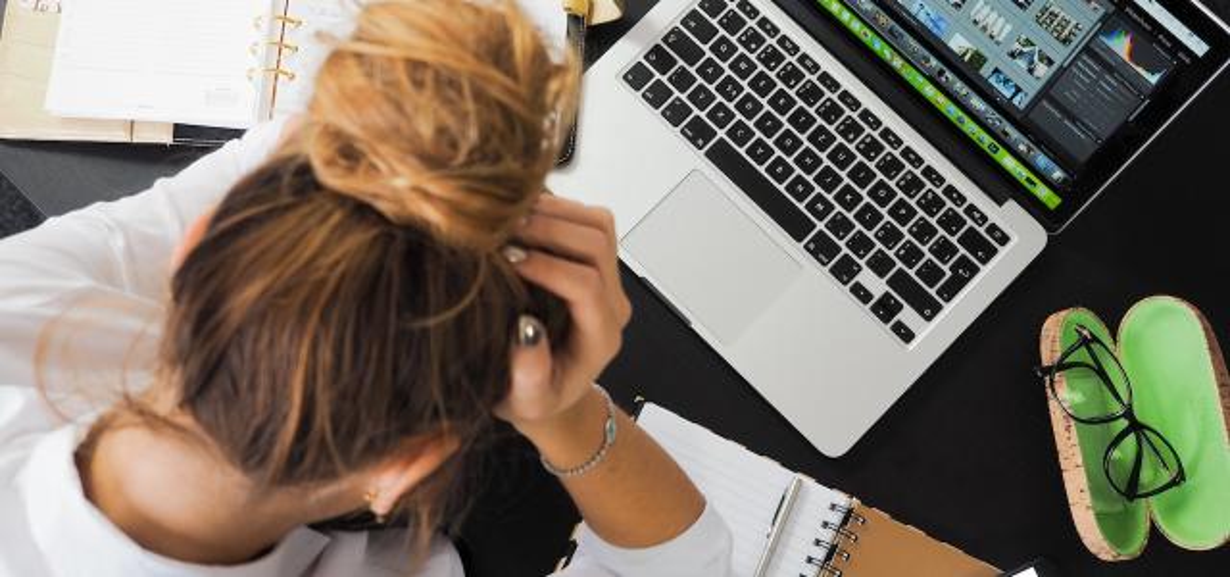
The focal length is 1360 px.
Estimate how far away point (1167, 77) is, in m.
0.813
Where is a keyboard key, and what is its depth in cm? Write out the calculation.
Position in the image: (760, 191)
Opposite edges: (713, 145), (808, 235)
Apparent size = sqrt((808 - 713)**2 + (235 - 145)**2) = 131 px
Real size ~ 9.2 cm
Distance = focal length * real size / apparent size = 1360 * 9.2 / 131 = 95.5 cm
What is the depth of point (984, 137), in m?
0.936
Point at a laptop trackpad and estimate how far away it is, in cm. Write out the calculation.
Position in the image: (712, 258)
Opposite edges: (654, 208), (767, 306)
Apparent size = sqrt((767 - 654)**2 + (306 - 208)**2) = 150 px
Real size ~ 10.5 cm
Distance = focal length * real size / apparent size = 1360 * 10.5 / 150 = 95.2 cm
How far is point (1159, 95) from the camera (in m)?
0.822
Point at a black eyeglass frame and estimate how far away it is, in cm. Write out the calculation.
Position in the image: (1115, 416)
Opposite edges: (1069, 347), (1163, 491)
Apparent size = sqrt((1163 - 1069)**2 + (491 - 347)**2) = 172 px
Real size ~ 11.6 cm
Distance = focal length * real size / apparent size = 1360 * 11.6 / 172 = 91.7 cm
